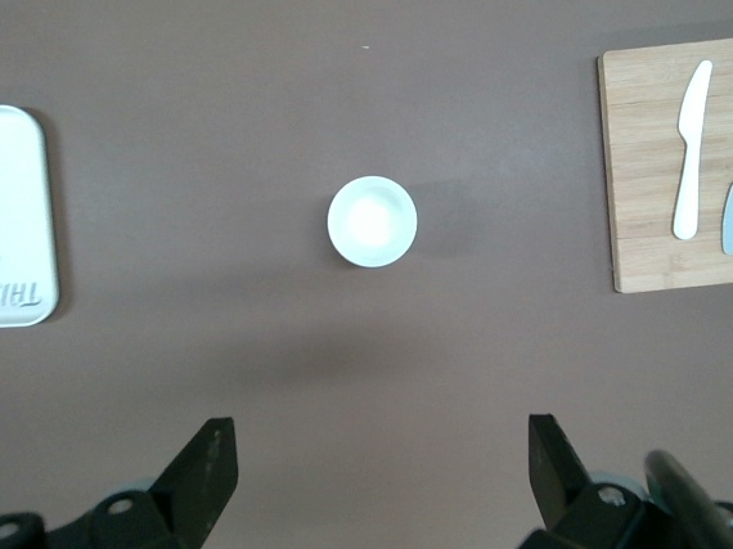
**Question:** Could you tell me whether the upright cup at x=371, y=221 would fit into a gap 4.3 inches wide? True or false?
**Answer:** True.

